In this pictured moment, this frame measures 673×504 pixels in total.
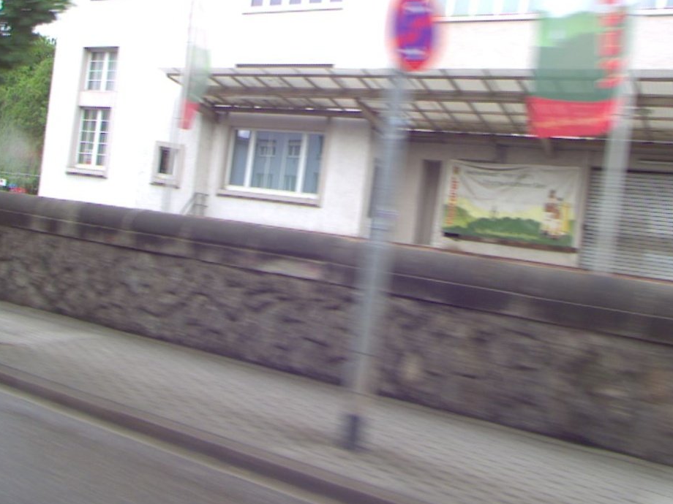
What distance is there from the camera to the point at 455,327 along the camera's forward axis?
6.78 meters

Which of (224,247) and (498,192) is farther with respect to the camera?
(498,192)

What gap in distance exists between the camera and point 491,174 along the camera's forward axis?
64.9 feet

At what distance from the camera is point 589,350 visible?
621cm

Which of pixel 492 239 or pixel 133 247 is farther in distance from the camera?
pixel 492 239

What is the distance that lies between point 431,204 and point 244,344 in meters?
14.1

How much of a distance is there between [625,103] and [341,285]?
10.4ft

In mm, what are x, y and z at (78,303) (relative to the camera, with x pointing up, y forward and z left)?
(-646, 9287, 3369)

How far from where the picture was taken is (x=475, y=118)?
18697 mm

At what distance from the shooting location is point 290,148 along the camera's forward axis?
21893 millimetres

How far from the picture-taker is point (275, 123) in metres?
21.5

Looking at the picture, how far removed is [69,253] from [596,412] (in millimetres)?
6708

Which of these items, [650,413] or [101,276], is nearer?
[650,413]

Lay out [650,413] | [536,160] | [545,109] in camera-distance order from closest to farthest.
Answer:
[650,413] < [545,109] < [536,160]

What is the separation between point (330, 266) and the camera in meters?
7.45

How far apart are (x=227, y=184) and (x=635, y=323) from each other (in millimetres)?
17632

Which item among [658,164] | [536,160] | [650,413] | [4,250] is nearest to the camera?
[650,413]

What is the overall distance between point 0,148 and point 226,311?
56547 millimetres

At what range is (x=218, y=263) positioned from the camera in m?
8.17

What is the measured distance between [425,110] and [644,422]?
538 inches

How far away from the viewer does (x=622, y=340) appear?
20.0 feet

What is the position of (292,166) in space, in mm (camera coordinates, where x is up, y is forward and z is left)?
(2522, 21867, 1364)

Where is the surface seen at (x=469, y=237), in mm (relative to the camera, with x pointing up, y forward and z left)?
(405, 19931, -3614)
